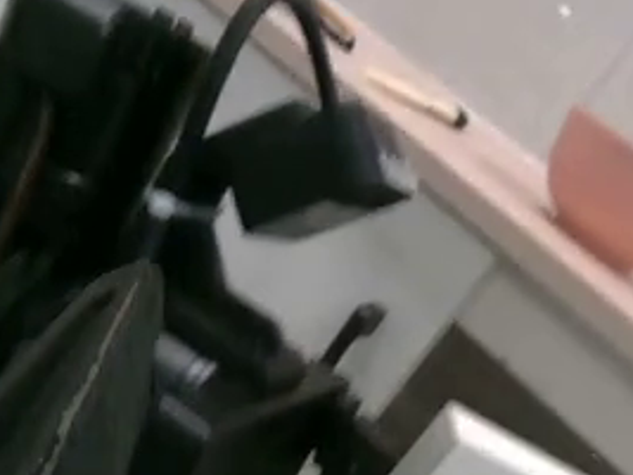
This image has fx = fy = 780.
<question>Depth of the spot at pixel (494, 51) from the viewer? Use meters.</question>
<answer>1.064 m</answer>
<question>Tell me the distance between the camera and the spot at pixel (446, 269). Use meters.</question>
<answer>0.466 m</answer>
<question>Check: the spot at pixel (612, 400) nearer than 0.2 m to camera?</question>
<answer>nope</answer>
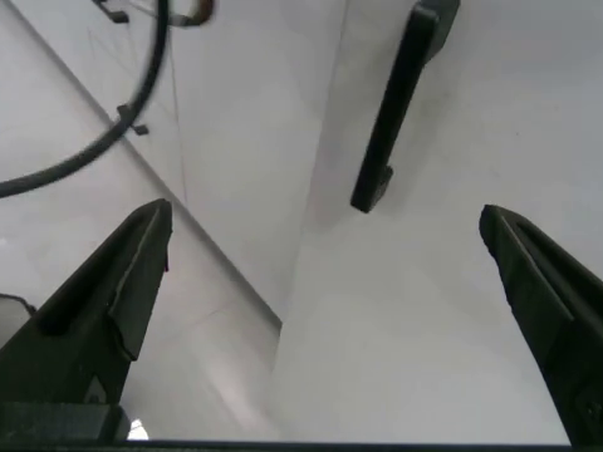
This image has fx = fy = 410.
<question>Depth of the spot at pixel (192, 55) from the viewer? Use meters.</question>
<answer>0.525 m</answer>
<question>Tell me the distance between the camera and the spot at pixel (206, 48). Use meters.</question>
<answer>0.491 m</answer>
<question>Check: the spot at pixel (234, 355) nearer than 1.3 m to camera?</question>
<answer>yep</answer>
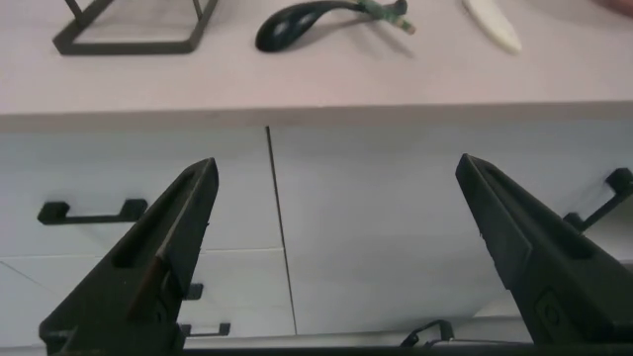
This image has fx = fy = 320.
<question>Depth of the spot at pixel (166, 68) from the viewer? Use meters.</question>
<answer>0.263 m</answer>
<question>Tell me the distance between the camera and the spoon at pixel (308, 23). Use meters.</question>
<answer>0.281 m</answer>
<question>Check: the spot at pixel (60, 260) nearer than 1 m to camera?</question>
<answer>yep</answer>
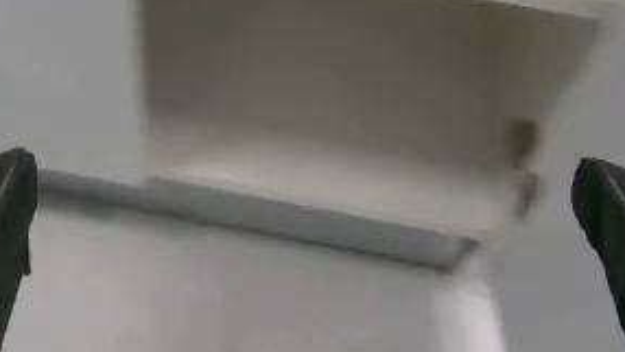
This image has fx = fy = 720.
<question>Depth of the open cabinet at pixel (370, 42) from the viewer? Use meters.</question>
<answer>0.909 m</answer>
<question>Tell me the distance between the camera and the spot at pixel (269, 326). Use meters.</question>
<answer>0.788 m</answer>
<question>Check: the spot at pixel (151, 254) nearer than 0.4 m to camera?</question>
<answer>nope</answer>
